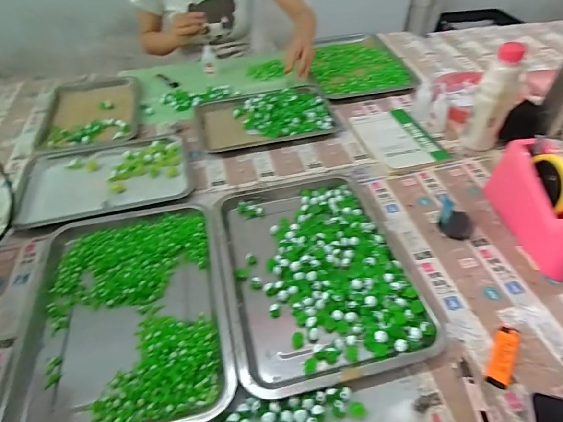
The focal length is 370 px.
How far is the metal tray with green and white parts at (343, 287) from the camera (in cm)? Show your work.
Edge pixels: (298, 182), (348, 381)
True span ≈ 30.8 cm
Span in the image = √((348 - 298)² + (381 - 182)²) = 205 px
Depth = focal length × true span / span in the image = 370 × 30.8 / 205 = 55.6 cm
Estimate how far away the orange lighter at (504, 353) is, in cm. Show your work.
Edge pixels: (510, 327), (496, 386)
True span ≈ 7.4 cm
Span in the image = √((510 - 496)² + (386 - 327)²) = 61 px
Depth = focal length × true span / span in the image = 370 × 7.4 / 61 = 44.9 cm
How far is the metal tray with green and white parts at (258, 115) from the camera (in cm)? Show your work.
Edge pixels: (197, 130), (330, 108)
True span ≈ 30.8 cm
Span in the image = √((330 - 197)² + (130 - 108)²) = 135 px
Depth = focal length × true span / span in the image = 370 × 30.8 / 135 = 84.4 cm
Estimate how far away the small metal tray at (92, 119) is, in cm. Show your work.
Edge pixels: (37, 132), (138, 117)
True span ≈ 23.9 cm
Span in the image = √((138 - 37)² + (132 - 117)²) = 102 px
Depth = focal length × true span / span in the image = 370 × 23.9 / 102 = 86.7 cm
